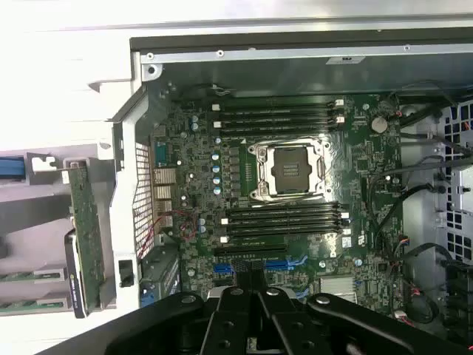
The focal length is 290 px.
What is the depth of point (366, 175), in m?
0.365
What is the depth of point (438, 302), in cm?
36.3
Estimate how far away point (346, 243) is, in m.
0.367
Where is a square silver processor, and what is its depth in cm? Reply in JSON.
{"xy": [293, 166], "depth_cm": 35.9}
